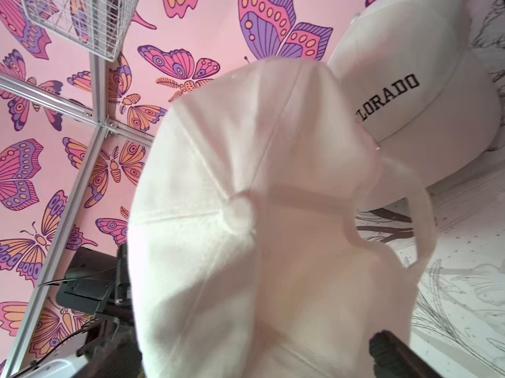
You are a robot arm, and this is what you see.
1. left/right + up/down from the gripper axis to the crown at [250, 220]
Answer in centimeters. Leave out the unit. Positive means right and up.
(-0.2, 4.4)
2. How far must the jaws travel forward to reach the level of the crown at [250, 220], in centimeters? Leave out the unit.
1.5
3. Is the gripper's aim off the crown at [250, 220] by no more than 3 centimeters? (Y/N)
N
